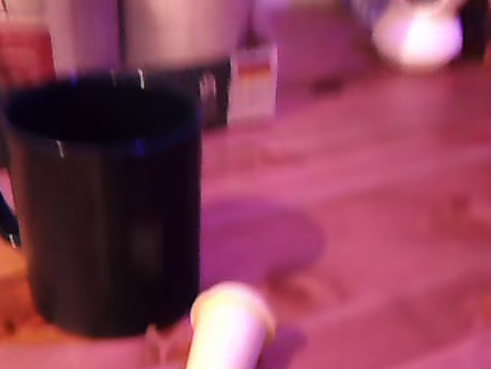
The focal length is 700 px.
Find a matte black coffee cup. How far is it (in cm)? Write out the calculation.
Location: (89, 259)
Endpoints: (83, 78), (83, 334)
Apparent size = 334 − 78 = 256 px
True size ≈ 11.6 cm
Distance from the camera = focal length × true size / apparent size = 700 × 11.6 / 256 = 31.7 cm
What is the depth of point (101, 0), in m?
0.416
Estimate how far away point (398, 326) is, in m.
0.336
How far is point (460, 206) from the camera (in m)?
0.433
